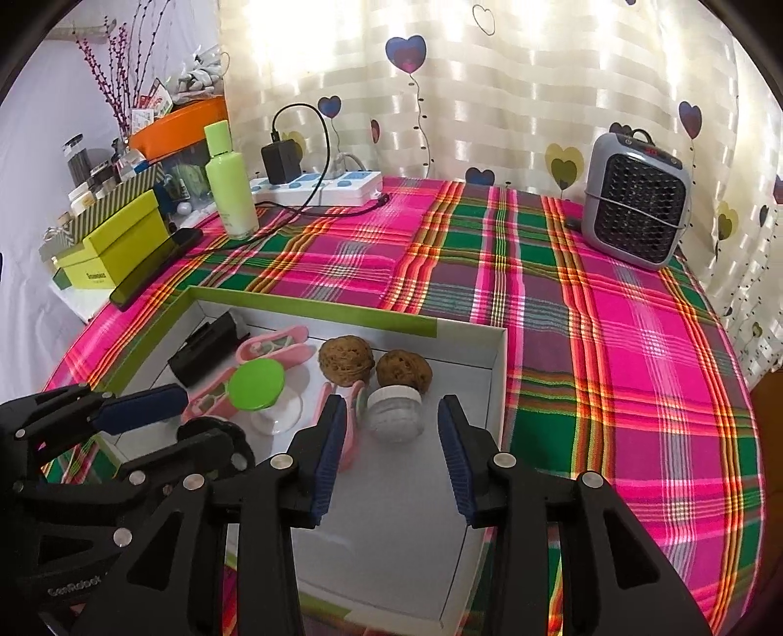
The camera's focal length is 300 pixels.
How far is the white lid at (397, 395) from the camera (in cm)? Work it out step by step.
True size ≈ 2.4 cm
Opposite edges: (368, 398), (418, 393)
Apparent size = sqrt((418 - 368)^2 + (398 - 393)^2) = 50 px
Depth = focal length * true size / apparent size = 300 * 2.4 / 50 = 14.4 cm
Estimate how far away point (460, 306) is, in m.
0.214
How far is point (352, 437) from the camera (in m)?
0.139
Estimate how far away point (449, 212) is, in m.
0.332
